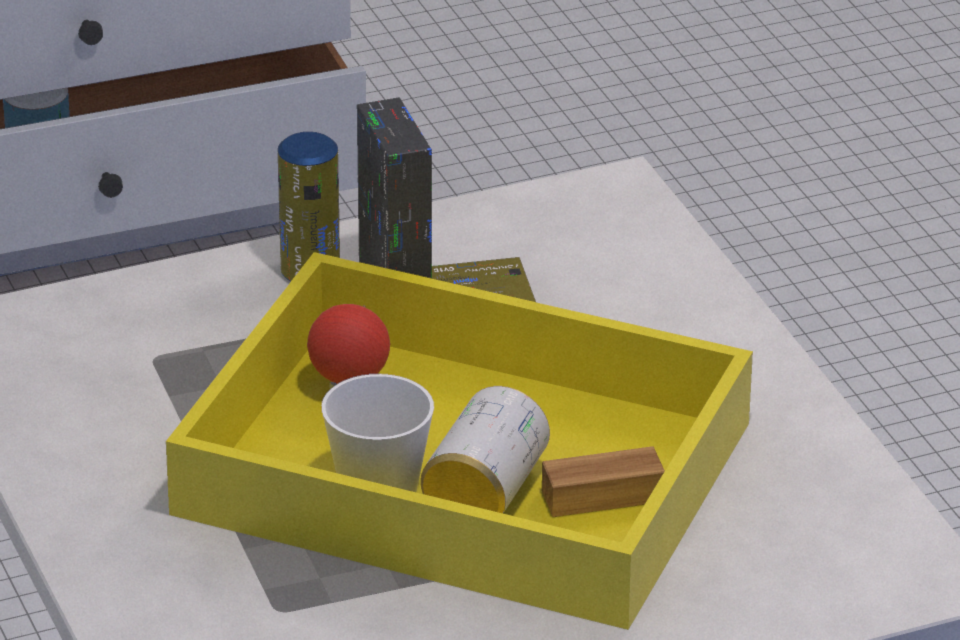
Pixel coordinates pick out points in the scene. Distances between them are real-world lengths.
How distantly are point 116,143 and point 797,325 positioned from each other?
833 millimetres

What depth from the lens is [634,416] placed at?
342.2cm

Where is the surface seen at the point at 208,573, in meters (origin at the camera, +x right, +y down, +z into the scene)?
(-0.218, 0.204, 3.245)

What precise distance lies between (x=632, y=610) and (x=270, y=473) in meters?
0.312

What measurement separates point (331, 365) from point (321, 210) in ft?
0.634

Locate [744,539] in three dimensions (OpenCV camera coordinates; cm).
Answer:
(21.5, 17.9, 328.6)

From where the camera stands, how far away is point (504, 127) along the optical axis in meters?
5.074

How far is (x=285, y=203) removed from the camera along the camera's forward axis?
3.543m

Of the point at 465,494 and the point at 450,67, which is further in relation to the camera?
the point at 450,67

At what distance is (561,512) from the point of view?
330.2cm

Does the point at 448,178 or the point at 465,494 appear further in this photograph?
the point at 448,178

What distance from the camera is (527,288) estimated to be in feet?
11.600

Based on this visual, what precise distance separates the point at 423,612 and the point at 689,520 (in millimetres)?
244

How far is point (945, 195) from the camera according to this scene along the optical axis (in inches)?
194.80

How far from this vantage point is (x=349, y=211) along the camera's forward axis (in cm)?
491.1

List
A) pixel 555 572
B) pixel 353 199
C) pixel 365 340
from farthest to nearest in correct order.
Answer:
1. pixel 353 199
2. pixel 365 340
3. pixel 555 572

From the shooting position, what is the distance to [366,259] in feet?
11.645
